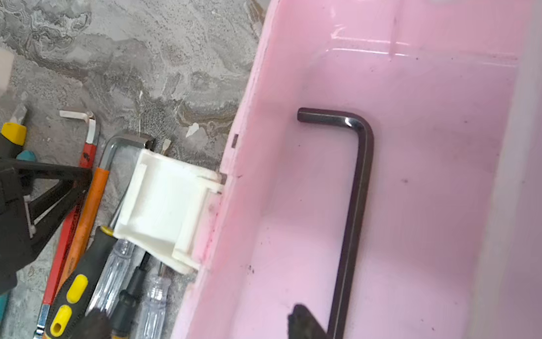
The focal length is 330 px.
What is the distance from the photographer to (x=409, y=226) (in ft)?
0.660

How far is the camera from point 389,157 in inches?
8.22

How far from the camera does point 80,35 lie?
29.6cm

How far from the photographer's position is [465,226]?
7.74 inches

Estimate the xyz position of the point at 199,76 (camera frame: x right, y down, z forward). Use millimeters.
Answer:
(-58, -70, 253)

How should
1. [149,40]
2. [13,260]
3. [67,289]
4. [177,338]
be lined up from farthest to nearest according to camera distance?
[149,40] > [67,289] > [13,260] > [177,338]

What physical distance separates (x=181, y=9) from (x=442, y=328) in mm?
266

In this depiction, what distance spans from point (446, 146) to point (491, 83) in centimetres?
3.9

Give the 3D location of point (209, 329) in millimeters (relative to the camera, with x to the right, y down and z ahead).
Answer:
(-33, 76, 174)

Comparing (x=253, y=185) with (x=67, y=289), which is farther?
(x=67, y=289)

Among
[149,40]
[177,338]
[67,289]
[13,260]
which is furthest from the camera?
[149,40]

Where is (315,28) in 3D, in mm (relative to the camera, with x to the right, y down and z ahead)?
(24, -78, 199)

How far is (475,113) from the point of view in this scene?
0.669ft

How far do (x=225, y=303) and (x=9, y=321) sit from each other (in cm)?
22.2

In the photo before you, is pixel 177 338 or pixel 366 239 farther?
pixel 366 239

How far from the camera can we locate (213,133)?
9.51 inches

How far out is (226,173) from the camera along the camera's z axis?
0.159m

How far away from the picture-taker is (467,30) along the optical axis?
0.184 metres

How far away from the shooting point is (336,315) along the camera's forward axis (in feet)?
0.650

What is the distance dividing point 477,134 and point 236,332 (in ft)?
0.550

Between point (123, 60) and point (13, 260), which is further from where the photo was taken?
point (123, 60)

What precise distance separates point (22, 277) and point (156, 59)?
21.9 cm
